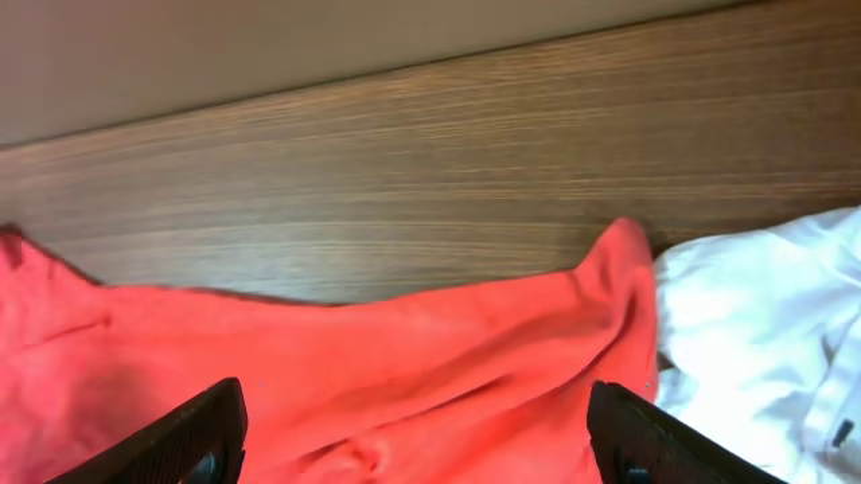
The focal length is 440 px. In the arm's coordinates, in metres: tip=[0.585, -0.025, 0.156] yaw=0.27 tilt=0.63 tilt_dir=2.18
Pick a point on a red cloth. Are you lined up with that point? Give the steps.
Red cloth: at (417, 389)
Going straight down, the gripper lands at: (495, 346)
Offset right in the image ≈ -0.048 m
Offset up in the image ≈ -0.026 m
Image right, in the arm's axes = (cos(yaw), sin(yaw)) = (cos(0.27), sin(0.27)) = (0.964, 0.267)
Image up, in the arm's axes = (-sin(yaw), cos(yaw)) = (-0.267, 0.964)
Move = offset right × image right + offset up × image up = -0.048 × (0.964, 0.267) + (-0.026) × (-0.267, 0.964) = (-0.039, -0.038) m
Goal = tip + move = (0.585, -0.025) + (-0.039, -0.038) = (0.546, -0.063) m
Distance to move = √((-0.039)² + (-0.038)²) = 0.054 m
Lined up (within 0.02 m)? 0.054 ≥ 0.02, so no
